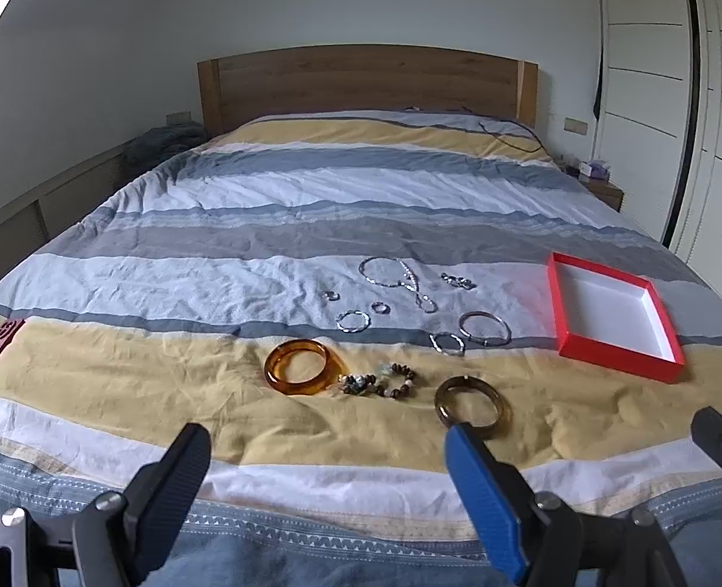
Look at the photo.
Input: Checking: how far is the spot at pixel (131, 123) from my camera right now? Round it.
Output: The camera is 167 centimetres from the spot at pixel (131, 123).
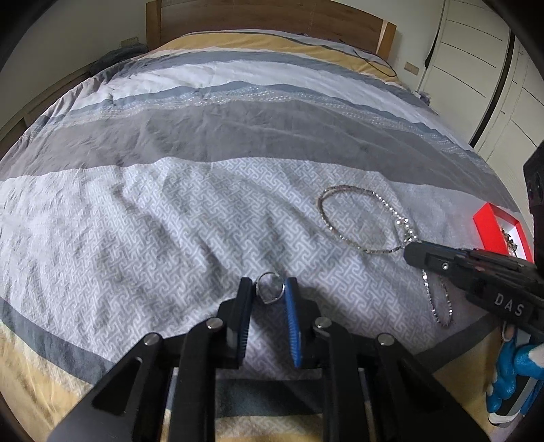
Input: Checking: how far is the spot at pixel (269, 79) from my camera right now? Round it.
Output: The camera is 37 centimetres from the spot at pixel (269, 79).
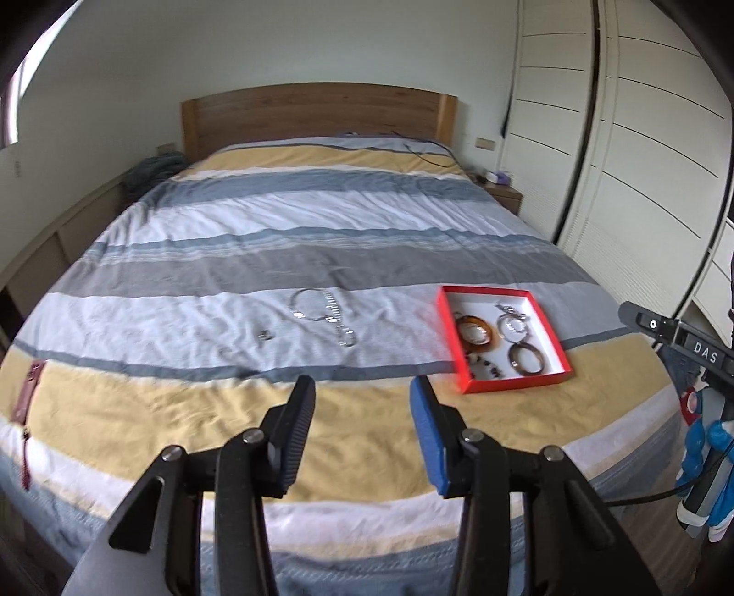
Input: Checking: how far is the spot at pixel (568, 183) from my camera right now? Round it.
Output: The camera is 122 centimetres from the spot at pixel (568, 183).
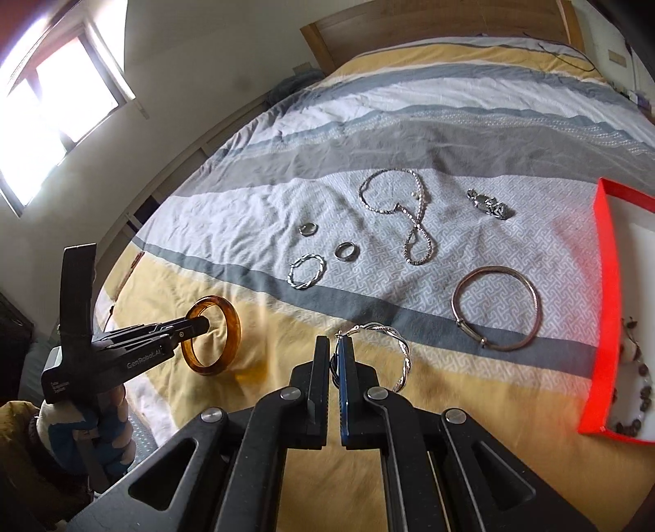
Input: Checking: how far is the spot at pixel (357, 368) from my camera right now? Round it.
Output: The camera is 9 centimetres from the spot at pixel (357, 368).
